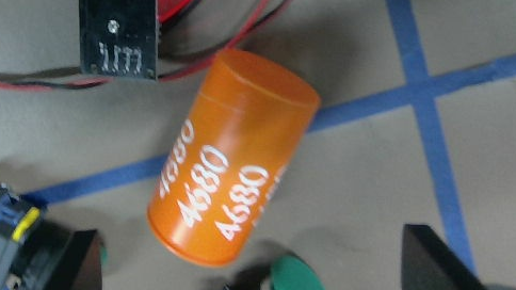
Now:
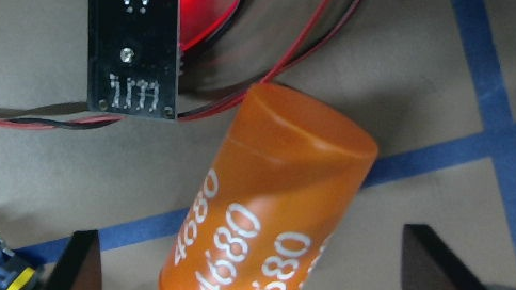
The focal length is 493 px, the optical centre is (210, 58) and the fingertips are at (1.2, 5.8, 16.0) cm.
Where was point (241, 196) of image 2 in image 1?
[212, 140]
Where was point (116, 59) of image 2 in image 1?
[104, 30]
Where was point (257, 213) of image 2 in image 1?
[225, 153]
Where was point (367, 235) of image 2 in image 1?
[314, 169]
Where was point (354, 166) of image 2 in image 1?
[301, 114]
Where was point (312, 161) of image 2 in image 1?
[268, 111]
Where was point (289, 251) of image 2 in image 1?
[250, 180]
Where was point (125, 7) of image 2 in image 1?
out of view
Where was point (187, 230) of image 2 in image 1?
[169, 169]
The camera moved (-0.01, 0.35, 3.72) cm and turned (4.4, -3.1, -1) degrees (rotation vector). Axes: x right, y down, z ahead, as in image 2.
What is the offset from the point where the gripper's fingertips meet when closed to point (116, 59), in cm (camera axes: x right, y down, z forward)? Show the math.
In image 1: (104, 30)
Lens distortion: small
With the camera's turn undone = (104, 30) rotated by (-4.4, 3.1, 1) degrees = (132, 66)
Parallax in x = 132 - 116 = 16 px
Pixels from centre = 132 - 210 = -78 px
Depth = (focal length · move right - pixels from centre · move ahead) / parallax = (493 · (-0.01) - (-78) · 3.72) / 16 = (-4.93 - (-290.16)) / 16 = 285.23 / 16 = 17.8 cm
Right of the camera = (x - centre x) · depth / focal length = (116 - 210) · 17.8 / 493 = -3.4 cm
Down from the camera = (y - centre y) · depth / focal length = (59 - 58) · 17.8 / 493 = 0.0 cm
Offset = (right, down, depth) - fingertips = (-3.4, 0.0, 17.8) - (1.2, 5.8, 16.0) = (-4.6, -5.8, 1.8) cm
Between the fingers? no
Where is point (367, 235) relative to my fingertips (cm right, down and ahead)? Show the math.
In image 1: (314, 169)
Lens distortion: small
With the camera's turn undone = (314, 169) rotated by (-4.4, 3.1, 1) degrees = (342, 213)
Parallax in x = 342 - 367 = -25 px
Pixels from centre = 342 - 210 = 132 px
Depth = (focal length · move right - pixels from centre · move ahead) / parallax = (493 · (-0.01) - 132 · 3.72) / (-25) = (-4.93 - 491.04) / (-25) = -495.97 / (-25) = 19.8 cm
Right of the camera = (x - centre x) · depth / focal length = (367 - 210) · 19.8 / 493 = 6.3 cm
Down from the camera = (y - centre y) · depth / focal length = (235 - 58) · 19.8 / 493 = 7.1 cm
Offset = (right, down, depth) - fingertips = (6.3, 7.1, 19.8) - (1.2, 5.8, 16.0) = (5.1, 1.3, 3.8) cm
Between the fingers? no
